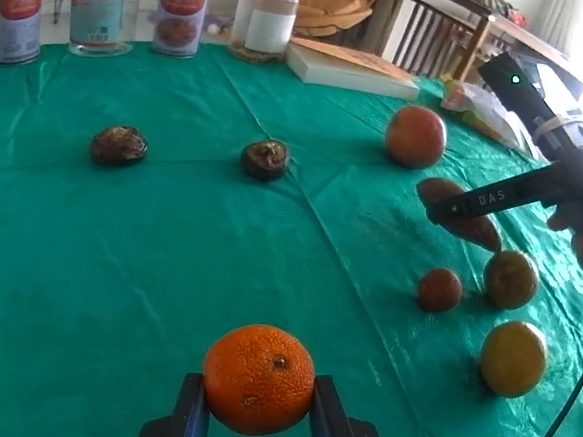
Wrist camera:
Would an on-camera flash light the dark brown dried fruit @ (x=114, y=147) less strongly than the orange @ (x=259, y=370)? -> yes
Suppose a depth sensor read the white-filled jar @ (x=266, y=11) as exactly as far away as the orange @ (x=259, y=370), and the reading for the orange @ (x=259, y=370) was accurate. Was the reading for the white-filled jar too low or too high? -> too low
For a person standing where the camera is and facing the same way, which hand, right or left, is farther from the dark brown dried fruit @ (x=114, y=147)? -> right
If I want to set a napkin beside the orange @ (x=259, y=370) on the side facing the dark brown dried fruit @ (x=114, y=147), which side of the orange @ (x=259, y=370) is that in the image, right or left? -> left
If someone wrongly assumed the dark brown dried fruit @ (x=114, y=147) and the white-filled jar were equally far from the camera, would they overestimate or underestimate how big the dark brown dried fruit @ (x=114, y=147) is compared with the white-filled jar? -> overestimate
If the orange @ (x=259, y=370) were laid flat and centered on top of the white-filled jar, would it overhang the edges? -> no
